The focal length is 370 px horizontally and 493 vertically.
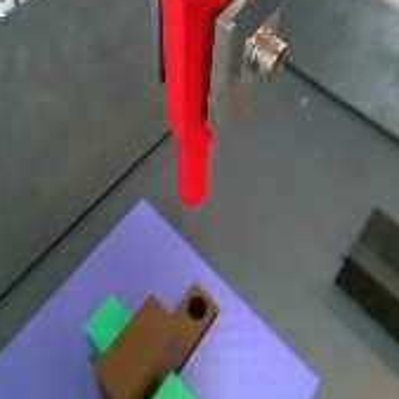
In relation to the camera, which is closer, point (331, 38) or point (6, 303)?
point (6, 303)

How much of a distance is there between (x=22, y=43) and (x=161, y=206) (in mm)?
230

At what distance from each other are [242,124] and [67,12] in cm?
28.2

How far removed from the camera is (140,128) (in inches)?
20.44

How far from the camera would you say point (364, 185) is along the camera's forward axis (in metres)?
0.54

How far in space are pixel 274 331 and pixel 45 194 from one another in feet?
0.97

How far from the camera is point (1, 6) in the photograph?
1.783ft

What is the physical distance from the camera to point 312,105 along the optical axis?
609 mm

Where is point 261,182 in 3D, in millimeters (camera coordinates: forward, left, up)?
(527, -85, 18)

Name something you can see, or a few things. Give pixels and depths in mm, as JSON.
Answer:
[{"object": "slab", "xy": [147, 364], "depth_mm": 268}]

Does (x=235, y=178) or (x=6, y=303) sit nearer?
(x=6, y=303)

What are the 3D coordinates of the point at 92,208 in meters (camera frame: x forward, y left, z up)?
(0.485, 0.141, -0.009)

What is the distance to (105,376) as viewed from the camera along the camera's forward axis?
26.1 cm

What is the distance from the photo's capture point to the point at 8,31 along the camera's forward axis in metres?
0.41

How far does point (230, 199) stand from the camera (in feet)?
1.67

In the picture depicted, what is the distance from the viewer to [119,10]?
49.3cm

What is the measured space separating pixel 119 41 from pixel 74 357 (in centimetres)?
31.3

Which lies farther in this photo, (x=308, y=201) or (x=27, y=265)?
(x=308, y=201)
